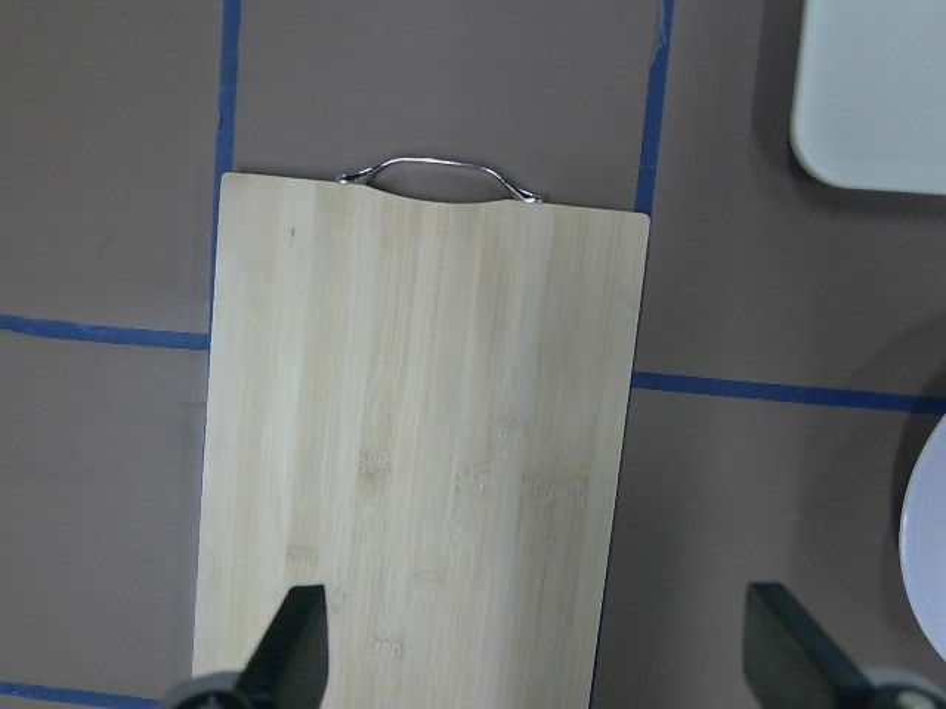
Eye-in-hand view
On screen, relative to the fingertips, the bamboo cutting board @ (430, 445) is higher.
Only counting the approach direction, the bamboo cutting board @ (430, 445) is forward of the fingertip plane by 23.8 cm.
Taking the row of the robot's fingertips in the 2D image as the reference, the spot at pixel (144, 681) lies below it.
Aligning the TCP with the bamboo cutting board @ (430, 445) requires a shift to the left.
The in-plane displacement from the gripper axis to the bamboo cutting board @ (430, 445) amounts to 4.1 cm to the left and 2.1 cm down.
